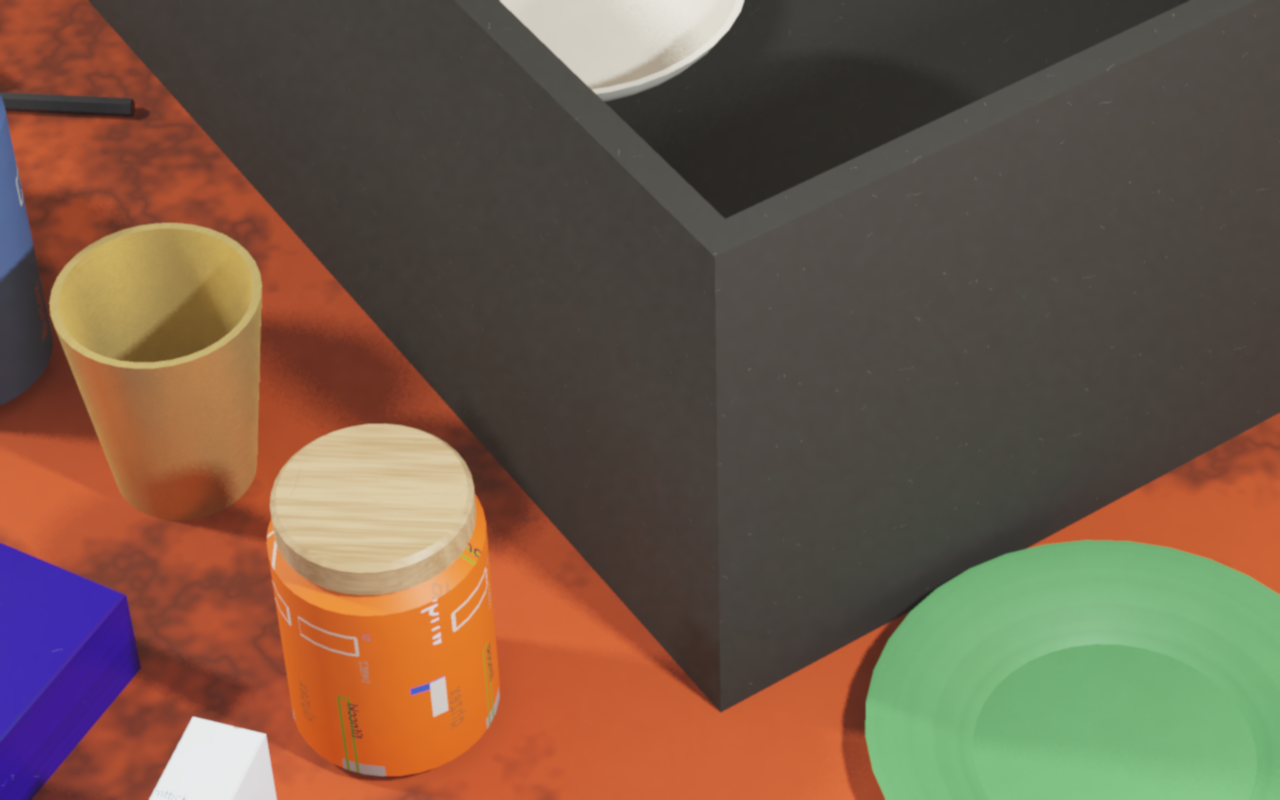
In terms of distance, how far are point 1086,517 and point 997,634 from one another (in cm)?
7.6

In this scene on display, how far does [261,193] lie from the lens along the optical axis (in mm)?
1389

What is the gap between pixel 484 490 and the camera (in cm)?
126.9

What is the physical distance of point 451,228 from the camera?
1217mm

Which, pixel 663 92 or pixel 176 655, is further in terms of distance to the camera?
pixel 663 92

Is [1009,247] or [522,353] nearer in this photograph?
[1009,247]

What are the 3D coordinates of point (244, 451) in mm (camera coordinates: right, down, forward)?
(-148, 19, 1253)

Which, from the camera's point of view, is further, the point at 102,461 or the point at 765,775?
the point at 102,461

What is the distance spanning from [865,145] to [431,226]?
9.46 inches

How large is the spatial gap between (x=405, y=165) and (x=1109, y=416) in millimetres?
273

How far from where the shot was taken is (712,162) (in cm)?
139.3

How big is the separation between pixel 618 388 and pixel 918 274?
0.376 feet

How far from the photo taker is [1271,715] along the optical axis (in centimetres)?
117.3

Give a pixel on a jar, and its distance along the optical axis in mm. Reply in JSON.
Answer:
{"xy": [384, 599], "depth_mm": 1106}

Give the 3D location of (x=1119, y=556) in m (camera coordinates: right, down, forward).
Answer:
(0.173, 0.057, 1.215)

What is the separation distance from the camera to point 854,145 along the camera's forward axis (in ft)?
4.588

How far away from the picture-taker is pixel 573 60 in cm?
133.6

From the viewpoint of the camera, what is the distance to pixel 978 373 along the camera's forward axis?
1.154m
